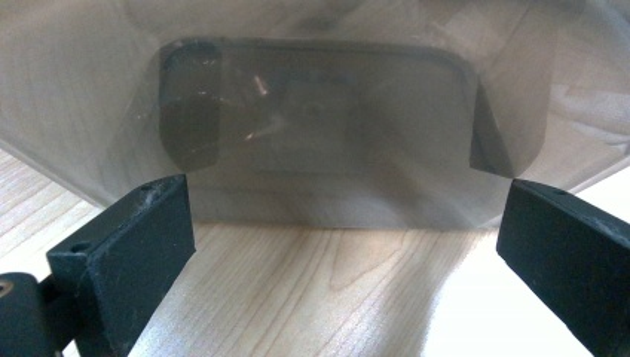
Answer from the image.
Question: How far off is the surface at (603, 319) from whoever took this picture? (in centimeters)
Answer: 6.2 centimetres

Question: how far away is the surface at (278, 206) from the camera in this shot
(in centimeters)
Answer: 13.3 centimetres

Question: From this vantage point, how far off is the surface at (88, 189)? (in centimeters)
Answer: 13.5 centimetres

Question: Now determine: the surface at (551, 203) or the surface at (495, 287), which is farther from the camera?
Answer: The surface at (495, 287)

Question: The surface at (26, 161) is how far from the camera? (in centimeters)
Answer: 14.3 centimetres

